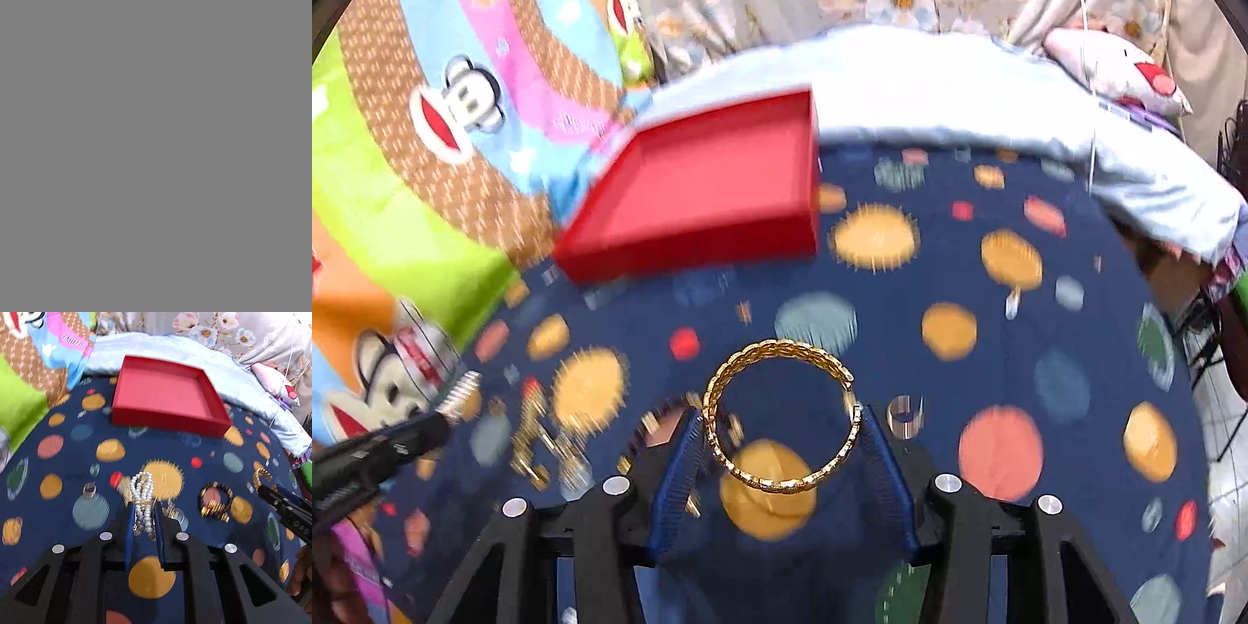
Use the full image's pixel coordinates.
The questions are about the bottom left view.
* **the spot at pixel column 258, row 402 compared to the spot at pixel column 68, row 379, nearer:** the spot at pixel column 68, row 379
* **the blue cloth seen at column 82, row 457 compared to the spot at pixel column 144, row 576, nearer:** the spot at pixel column 144, row 576
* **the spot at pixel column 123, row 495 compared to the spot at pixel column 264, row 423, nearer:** the spot at pixel column 123, row 495
